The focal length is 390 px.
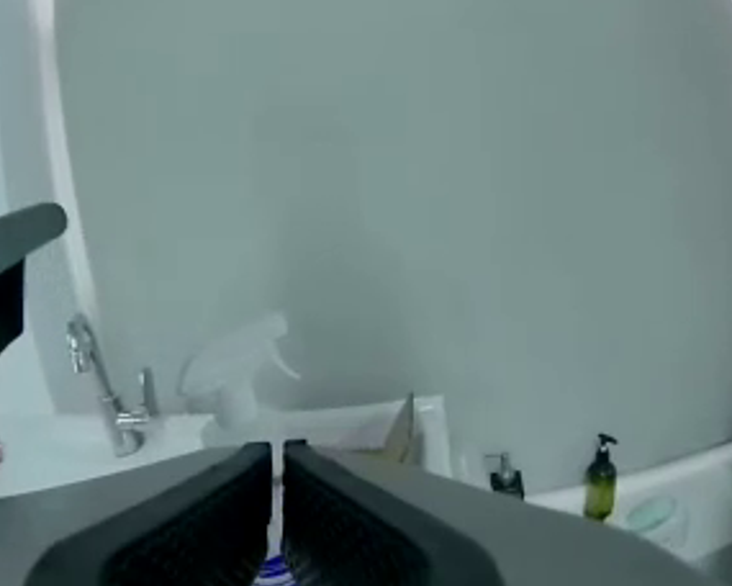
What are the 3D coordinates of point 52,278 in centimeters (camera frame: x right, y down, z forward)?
(-70.8, -1.3, 71.0)

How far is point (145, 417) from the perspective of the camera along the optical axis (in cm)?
56.7

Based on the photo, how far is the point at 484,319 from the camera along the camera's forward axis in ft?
2.41

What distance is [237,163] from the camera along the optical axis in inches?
28.27

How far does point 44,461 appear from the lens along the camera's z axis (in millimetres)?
561

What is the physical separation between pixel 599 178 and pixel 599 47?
243 mm

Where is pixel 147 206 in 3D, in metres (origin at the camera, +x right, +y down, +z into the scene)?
(-0.482, -0.186, 0.758)

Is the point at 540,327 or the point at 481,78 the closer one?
the point at 481,78

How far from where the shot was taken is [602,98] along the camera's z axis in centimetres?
62.5

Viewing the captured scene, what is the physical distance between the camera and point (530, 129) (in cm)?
65.3

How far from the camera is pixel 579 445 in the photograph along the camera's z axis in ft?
2.52

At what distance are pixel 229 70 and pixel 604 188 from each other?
2.492 ft

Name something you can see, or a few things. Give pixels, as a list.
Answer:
- spray bottle (245, 350)

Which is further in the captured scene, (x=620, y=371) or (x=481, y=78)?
(x=620, y=371)

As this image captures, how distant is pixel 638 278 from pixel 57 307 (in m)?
1.21

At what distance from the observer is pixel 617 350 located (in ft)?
2.36

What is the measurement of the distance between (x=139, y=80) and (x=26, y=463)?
861 millimetres
